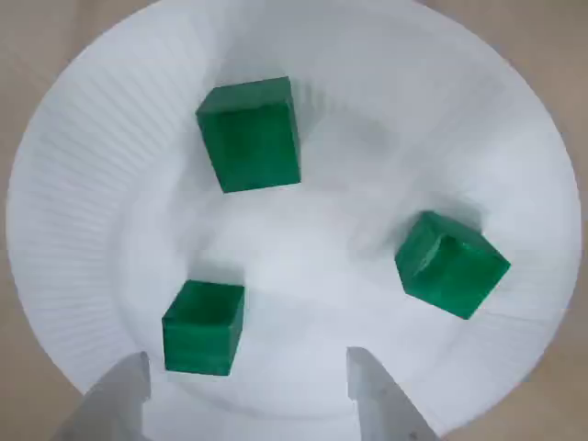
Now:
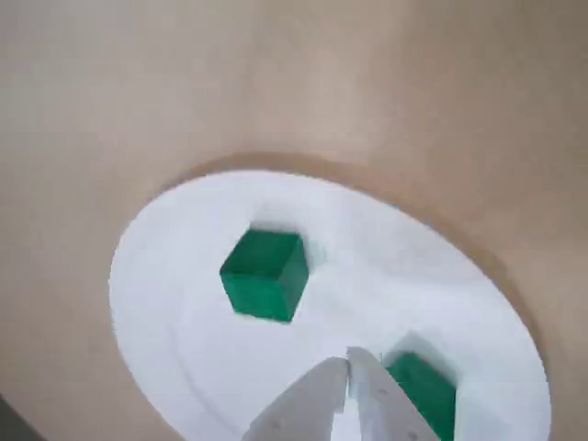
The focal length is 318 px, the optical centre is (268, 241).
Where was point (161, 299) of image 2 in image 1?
[111, 240]
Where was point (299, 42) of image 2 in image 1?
out of view
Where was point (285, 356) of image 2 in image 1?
[286, 267]
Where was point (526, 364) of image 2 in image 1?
[547, 169]
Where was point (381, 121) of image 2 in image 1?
out of view
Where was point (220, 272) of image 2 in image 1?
[213, 124]
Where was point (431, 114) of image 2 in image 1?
out of view
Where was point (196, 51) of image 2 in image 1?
out of view
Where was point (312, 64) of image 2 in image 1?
out of view
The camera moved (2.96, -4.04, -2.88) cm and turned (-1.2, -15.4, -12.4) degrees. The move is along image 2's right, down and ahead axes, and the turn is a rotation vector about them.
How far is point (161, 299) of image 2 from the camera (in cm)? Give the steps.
In image 1: (111, 240)
Lens distortion: small
Corrected for the turn = (111, 240) rotated by (1.2, 15.4, 12.4) degrees = (210, 212)
Parallax in y = 212 - 299 = -87 px
Pixels from centre = 212 - 241 = -29 px
Depth = (focal length * move down - pixels from centre * move ahead) / parallax = (318 * (-4.04) - (-29) * (-2.88)) / (-87) = (-1284.72 - 83.52) / (-87) = -1368.24 / (-87) = 15.7 cm
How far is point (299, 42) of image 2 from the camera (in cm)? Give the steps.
In image 1: out of view, so can't triangulate
Estimated depth ~ 9.4 cm
